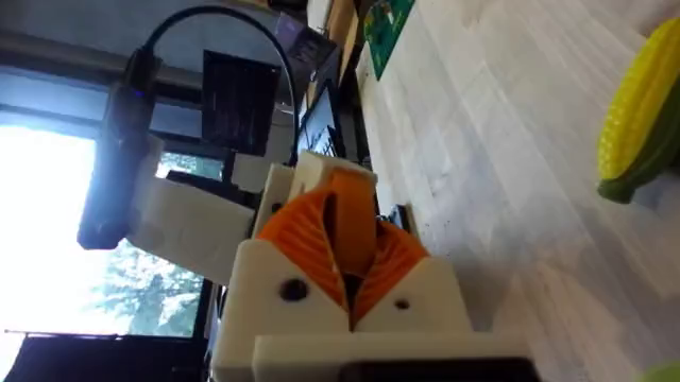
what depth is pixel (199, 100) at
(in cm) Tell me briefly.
Pixel (199, 100) lies at roughly 305.1 cm from the camera.

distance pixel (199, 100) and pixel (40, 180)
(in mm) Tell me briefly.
In the real scene, pixel (199, 100) and pixel (40, 180) are separated by 1228 mm, point to point.

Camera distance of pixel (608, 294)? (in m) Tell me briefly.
Pixel (608, 294) is at a depth of 0.215 m.

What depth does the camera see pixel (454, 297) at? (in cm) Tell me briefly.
Pixel (454, 297) lies at roughly 14.4 cm from the camera.

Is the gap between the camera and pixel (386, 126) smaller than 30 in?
Yep

